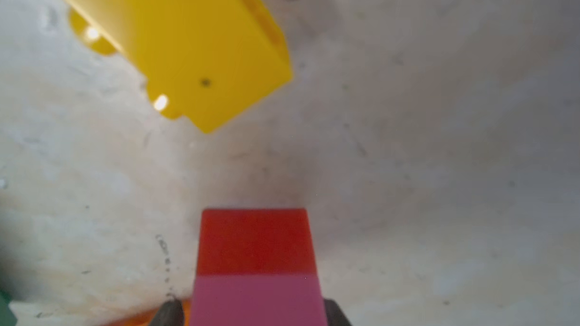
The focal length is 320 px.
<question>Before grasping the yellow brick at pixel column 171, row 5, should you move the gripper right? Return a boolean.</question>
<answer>false</answer>
